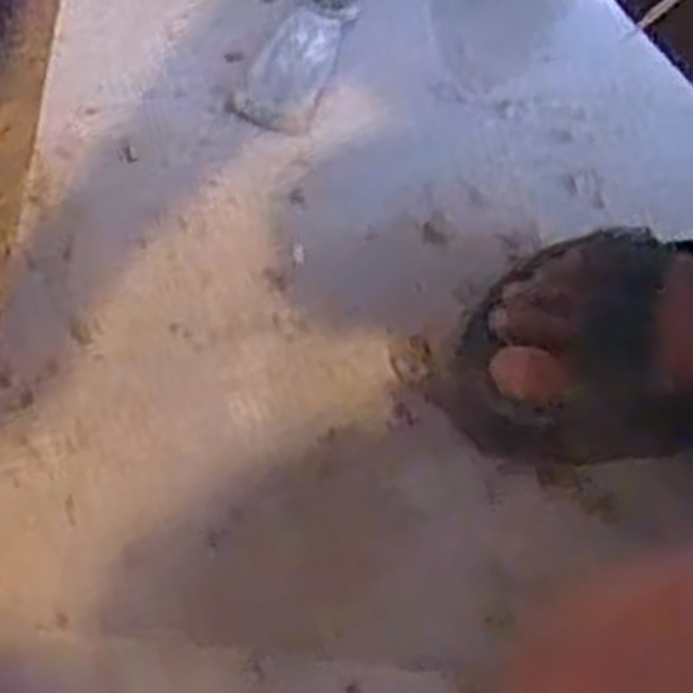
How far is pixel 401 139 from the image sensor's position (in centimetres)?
73.0

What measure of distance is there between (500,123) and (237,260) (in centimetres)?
16.8

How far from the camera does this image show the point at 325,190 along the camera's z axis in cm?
71.3

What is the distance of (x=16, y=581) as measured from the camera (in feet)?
2.053

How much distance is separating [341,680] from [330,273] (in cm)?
20.2

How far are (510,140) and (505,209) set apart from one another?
0.141 feet

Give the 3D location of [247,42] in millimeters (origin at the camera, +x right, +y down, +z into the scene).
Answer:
(-55, -173, 743)

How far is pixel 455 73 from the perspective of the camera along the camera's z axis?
74.5cm

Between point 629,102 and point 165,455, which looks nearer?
point 165,455

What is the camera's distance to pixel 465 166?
726 millimetres

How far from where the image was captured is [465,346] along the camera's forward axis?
2.163 ft

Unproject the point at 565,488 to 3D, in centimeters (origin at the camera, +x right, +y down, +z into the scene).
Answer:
(10.5, 6.7, 66.2)

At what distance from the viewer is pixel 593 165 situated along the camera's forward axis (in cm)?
72.7

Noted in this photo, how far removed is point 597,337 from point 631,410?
1.53 inches

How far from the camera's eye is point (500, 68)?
748 mm

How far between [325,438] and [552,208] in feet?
0.584

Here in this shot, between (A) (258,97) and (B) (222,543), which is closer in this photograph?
(B) (222,543)

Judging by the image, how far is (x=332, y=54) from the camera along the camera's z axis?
73.8cm

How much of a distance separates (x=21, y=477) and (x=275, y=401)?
0.130m

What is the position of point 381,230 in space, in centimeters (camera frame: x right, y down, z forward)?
(1.8, -6.2, 70.7)

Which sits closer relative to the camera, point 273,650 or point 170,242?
point 273,650
